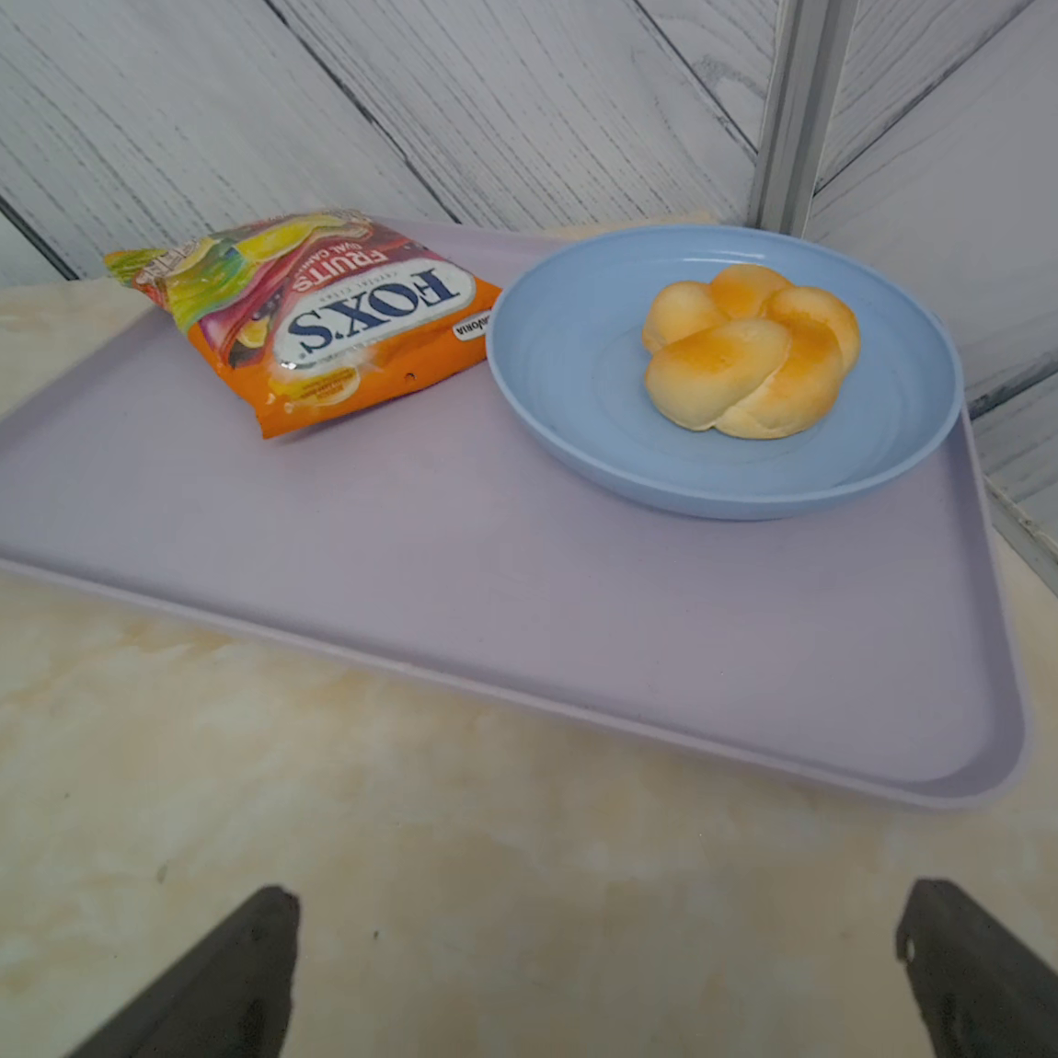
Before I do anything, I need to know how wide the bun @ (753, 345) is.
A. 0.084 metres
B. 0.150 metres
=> A. 0.084 metres
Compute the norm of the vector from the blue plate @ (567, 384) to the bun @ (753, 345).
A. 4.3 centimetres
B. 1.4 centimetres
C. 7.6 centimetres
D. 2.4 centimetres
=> C. 7.6 centimetres
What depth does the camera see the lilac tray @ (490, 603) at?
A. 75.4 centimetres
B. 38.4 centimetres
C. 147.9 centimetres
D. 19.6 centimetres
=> D. 19.6 centimetres
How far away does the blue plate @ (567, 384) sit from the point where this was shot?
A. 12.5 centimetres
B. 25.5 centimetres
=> B. 25.5 centimetres
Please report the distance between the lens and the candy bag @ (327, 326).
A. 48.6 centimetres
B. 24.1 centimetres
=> B. 24.1 centimetres
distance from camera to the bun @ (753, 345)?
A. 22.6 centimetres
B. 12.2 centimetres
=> A. 22.6 centimetres
